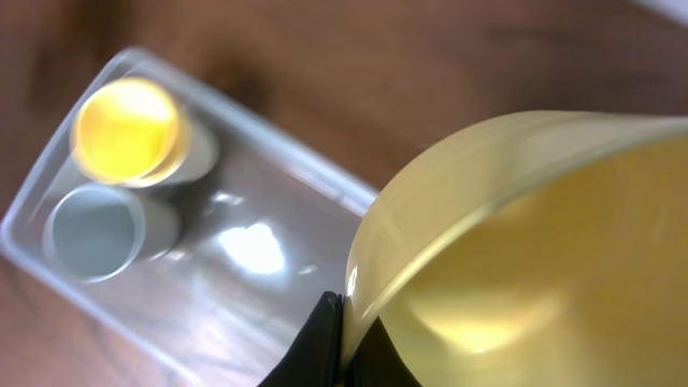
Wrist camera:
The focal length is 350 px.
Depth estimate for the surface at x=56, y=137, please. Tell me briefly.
Maybe 37.2 cm.
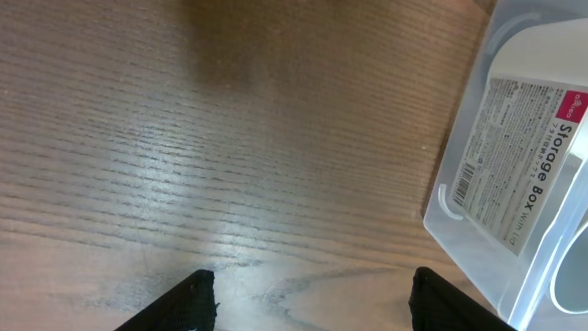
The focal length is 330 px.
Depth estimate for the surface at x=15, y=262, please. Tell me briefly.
Maybe 18.7 cm.
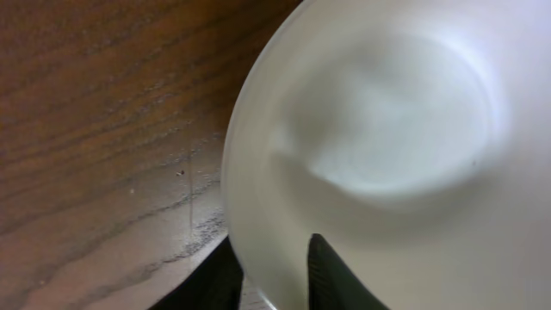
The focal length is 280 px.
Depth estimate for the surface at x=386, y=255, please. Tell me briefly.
Maybe 11.8 cm.
